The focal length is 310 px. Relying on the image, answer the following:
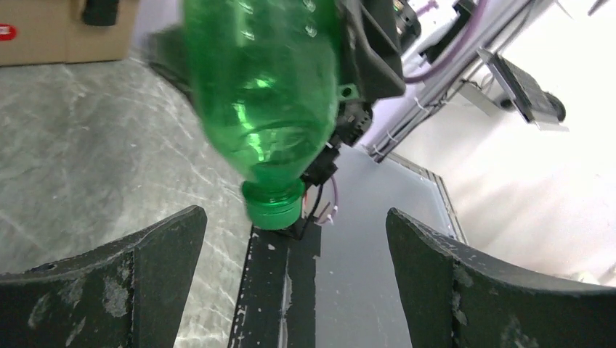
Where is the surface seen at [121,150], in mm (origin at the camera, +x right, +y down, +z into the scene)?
(-280, -39, 470)

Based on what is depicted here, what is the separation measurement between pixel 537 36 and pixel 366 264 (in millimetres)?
746

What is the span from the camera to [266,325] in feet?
1.34

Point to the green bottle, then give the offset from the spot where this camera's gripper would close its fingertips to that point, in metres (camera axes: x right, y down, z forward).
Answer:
[269, 109], offset (-0.008, -0.042, -0.033)

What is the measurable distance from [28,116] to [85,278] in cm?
50.1

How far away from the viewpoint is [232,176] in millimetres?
551

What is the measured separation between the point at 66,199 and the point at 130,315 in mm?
387

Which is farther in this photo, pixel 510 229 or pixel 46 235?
pixel 510 229

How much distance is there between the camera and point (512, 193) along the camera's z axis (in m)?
1.11

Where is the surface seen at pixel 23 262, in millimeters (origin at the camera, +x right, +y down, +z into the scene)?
(-296, 91, 324)

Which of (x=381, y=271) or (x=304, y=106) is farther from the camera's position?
(x=381, y=271)

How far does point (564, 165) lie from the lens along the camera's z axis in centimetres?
101.1

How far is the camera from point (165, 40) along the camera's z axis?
115 millimetres

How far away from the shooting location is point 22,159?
387 millimetres

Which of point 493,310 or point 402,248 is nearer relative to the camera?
point 493,310

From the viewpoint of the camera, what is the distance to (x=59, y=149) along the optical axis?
42.0 centimetres

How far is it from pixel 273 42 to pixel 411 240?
84 millimetres

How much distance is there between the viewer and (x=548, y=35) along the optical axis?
0.79 meters
